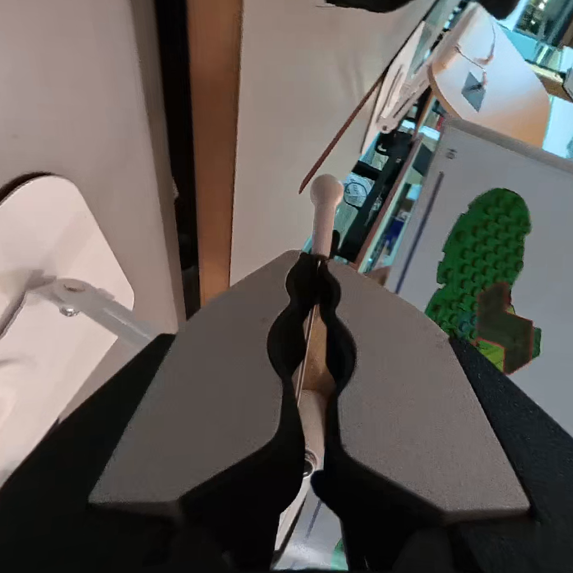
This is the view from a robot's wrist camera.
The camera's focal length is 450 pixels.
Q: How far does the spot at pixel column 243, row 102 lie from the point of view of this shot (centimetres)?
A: 27.0 centimetres.
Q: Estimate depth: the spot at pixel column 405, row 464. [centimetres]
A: 6.7 centimetres.
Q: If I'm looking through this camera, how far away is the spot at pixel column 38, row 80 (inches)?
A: 7.8 inches.
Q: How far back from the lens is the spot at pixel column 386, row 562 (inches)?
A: 4.9 inches.
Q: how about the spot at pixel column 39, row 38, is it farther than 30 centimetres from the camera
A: No.
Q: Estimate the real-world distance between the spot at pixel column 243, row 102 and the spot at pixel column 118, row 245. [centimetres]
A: 12.3 centimetres.
